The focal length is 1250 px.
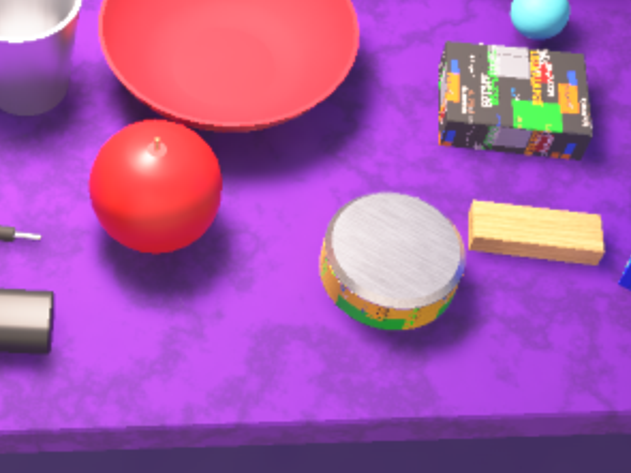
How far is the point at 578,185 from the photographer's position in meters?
0.876

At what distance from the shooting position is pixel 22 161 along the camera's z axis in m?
0.831

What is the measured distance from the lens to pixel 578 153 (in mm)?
881

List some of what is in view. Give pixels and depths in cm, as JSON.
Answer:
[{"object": "ball", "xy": [540, 11], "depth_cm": 91.5}, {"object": "block", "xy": [535, 232], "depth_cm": 82.9}]

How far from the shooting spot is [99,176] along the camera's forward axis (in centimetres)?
75.9
